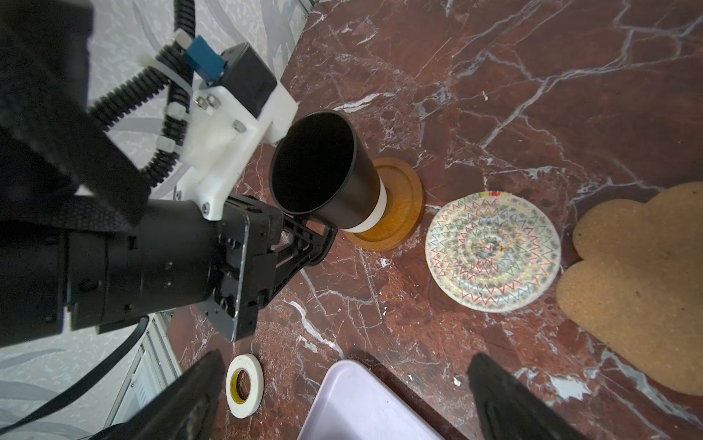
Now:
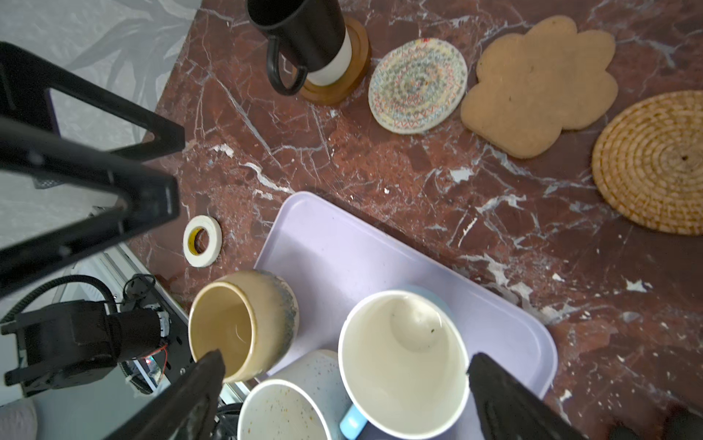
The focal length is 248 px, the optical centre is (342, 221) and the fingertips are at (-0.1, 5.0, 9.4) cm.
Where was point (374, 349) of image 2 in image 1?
out of view
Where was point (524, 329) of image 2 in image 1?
out of view
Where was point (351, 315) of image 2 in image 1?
out of view
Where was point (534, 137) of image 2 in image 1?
[695, 364]
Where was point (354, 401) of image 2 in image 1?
out of view
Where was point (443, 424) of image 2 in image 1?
out of view
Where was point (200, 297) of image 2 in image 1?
out of view
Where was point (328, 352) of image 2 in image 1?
out of view
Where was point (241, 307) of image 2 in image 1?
out of view
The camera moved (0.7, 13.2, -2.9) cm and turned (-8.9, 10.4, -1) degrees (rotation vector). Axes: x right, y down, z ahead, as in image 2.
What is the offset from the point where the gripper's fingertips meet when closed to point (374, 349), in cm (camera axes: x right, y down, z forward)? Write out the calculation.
Match in image 1: out of view, so can't triangulate
Depth by eye ≈ 21.1 cm
Right of the camera ≈ 2.8 cm
Down from the camera ≈ 10.2 cm
Offset = (right, down, depth) - fingertips = (2.8, 10.2, 21.1) - (-0.1, 5.0, 9.4) = (2.9, 5.2, 11.7) cm
Between the fingers? no
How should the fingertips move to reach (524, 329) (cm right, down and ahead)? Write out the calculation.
Match in image 1: out of view, so can't triangulate
Depth by eye ≈ 21.7 cm
Right of the camera ≈ 16.1 cm
Down from the camera ≈ 8.8 cm
Offset = (right, down, depth) - fingertips = (16.1, 8.8, 21.7) - (-0.1, 5.0, 9.4) = (16.2, 3.8, 12.3) cm
Between the fingers? no
